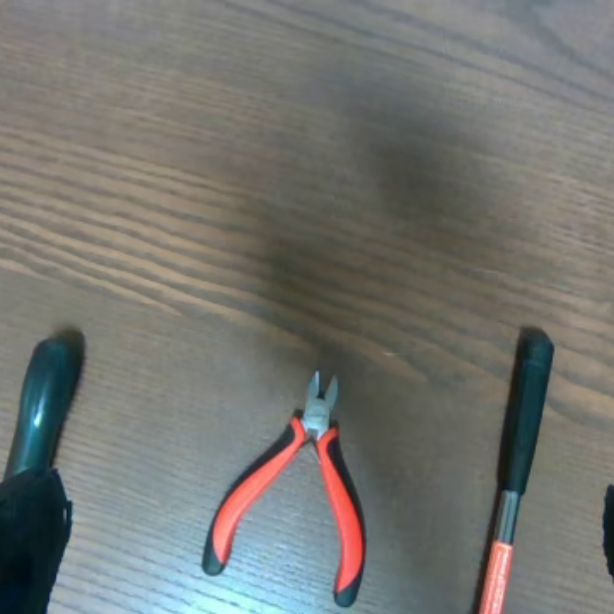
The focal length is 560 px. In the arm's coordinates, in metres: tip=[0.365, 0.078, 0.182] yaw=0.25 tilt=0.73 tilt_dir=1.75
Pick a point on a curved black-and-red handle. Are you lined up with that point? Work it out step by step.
Curved black-and-red handle: pixel (260, 476)
Going straight down, the gripper lands at: (312, 476)
Error right in the image ≈ -0.026 m
Error up in the image ≈ 0.000 m
Image right, in the arm's axes = (cos(yaw), sin(yaw)) = (cos(0.25), sin(0.25)) = (0.969, 0.247)
Image up, in the arm's axes = (-sin(yaw), cos(yaw)) = (-0.247, 0.969)
Move = error right · image right + error up · image up = -0.026 · (0.969, 0.247) + 0.000 · (-0.247, 0.969) = (-0.025, -0.006) m
Target = tip + move = (0.365, 0.078) + (-0.025, -0.006) = (0.340, 0.072) m
Length of the move = √((-0.025)² + (-0.006)²) = 0.026 m
Lined up (within 0.02 m)? 0.026 ≥ 0.02, so no
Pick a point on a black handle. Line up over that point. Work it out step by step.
Black handle: pixel (532, 347)
Going straight down, the gripper lands at: (312, 476)
Error right in the image ≈ 0.115 m
Error up in the image ≈ 0.067 m
Image right, in the arm's axes = (cos(yaw), sin(yaw)) = (cos(0.25), sin(0.25)) = (0.969, 0.247)
Image up, in the arm's axes = (-sin(yaw), cos(yaw)) = (-0.247, 0.969)
Move = error right · image right + error up · image up = 0.115 · (0.969, 0.247) + 0.067 · (-0.247, 0.969) = (0.095, 0.093) m
Target = tip + move = (0.365, 0.078) + (0.095, 0.093) = (0.460, 0.171) m
Length of the move = √(0.095² + 0.093²) = 0.133 m
Lined up before the move (within 0.02 m)? 0.133 ≥ 0.02, so no
